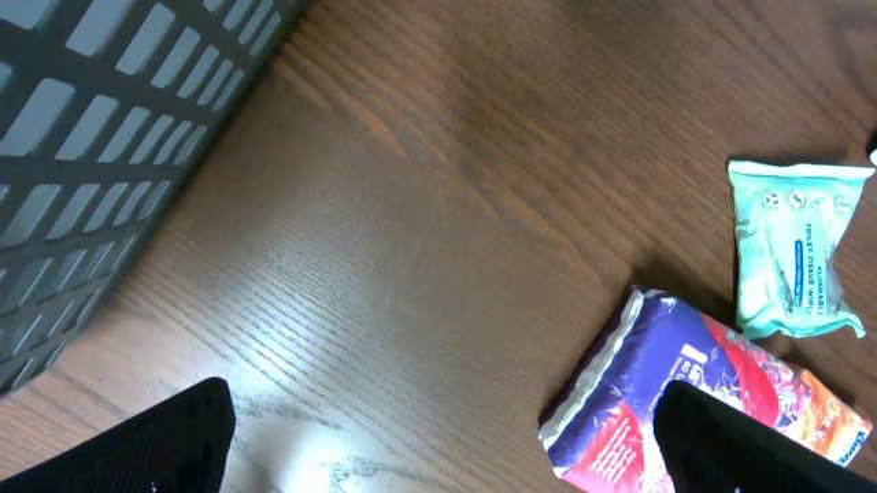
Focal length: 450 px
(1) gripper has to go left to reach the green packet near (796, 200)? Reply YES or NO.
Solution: NO
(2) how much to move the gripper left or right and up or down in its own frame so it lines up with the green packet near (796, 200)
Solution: The gripper should go 0.235 m to the right and 0.028 m down.
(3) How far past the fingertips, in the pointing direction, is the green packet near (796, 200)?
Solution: 0.205 m in the pointing direction.
